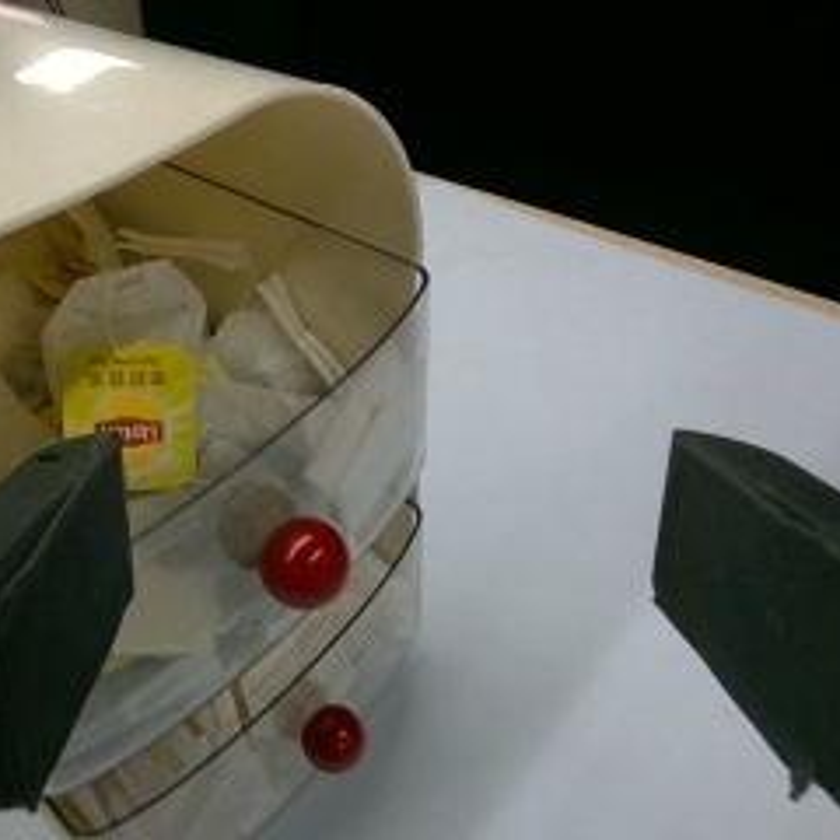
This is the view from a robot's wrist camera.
the smaller red knob width estimate: 17 mm
range to the yellow-tagged tea bag: 173 mm
